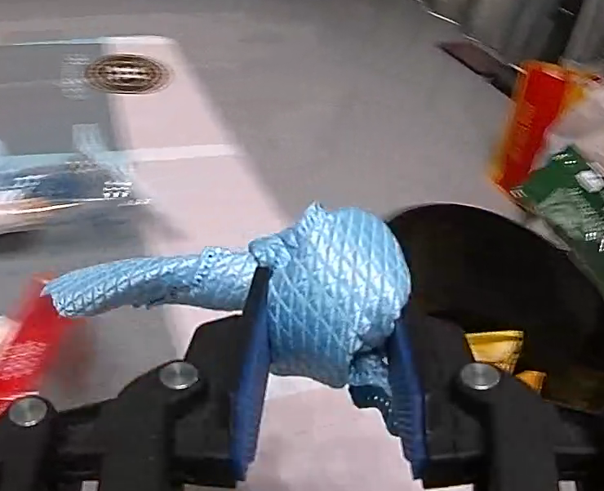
<question>Measure the straight-line distance from point <50, 1> to point <291, 12>.
[A] 927 mm
[B] 423 mm</question>
<answer>A</answer>
<question>Need the closer of point <571, 91> and point <50, 1> to the camera.
[A] point <571, 91>
[B] point <50, 1></question>
<answer>A</answer>
<question>Determine the additional camera distance of point <227, 110> over point <34, 155>.
[A] 852 mm
[B] 1267 mm</question>
<answer>A</answer>
<question>Under 4300 mm from the camera, point <291, 12>?
[A] No
[B] Yes</question>
<answer>B</answer>
<question>Could you estimate how far point <516, 146> is from the camera?
[A] 1148 mm
[B] 2216 mm</question>
<answer>A</answer>
<question>camera to point <264, 123> distance pls
[A] 1874 mm
[B] 1195 mm</question>
<answer>B</answer>
<question>Straight-line distance, point <34, 155> to point <227, 110>?
[A] 893 mm
[B] 445 mm
[C] 222 mm
[D] 1790 mm</question>
<answer>A</answer>
